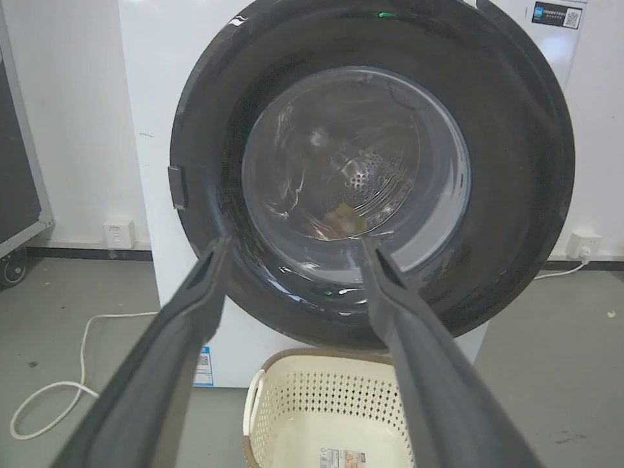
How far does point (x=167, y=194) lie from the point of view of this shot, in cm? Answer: Roughly 47.4 centimetres.
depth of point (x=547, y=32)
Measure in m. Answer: 0.407 metres from the camera.
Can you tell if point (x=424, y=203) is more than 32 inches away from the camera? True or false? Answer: False
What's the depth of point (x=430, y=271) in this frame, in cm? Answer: Somewhere near 49.8 centimetres.
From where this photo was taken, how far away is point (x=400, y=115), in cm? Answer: The depth is 45.4 centimetres.
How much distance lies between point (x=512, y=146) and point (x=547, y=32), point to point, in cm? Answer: Roughly 17.2 centimetres.
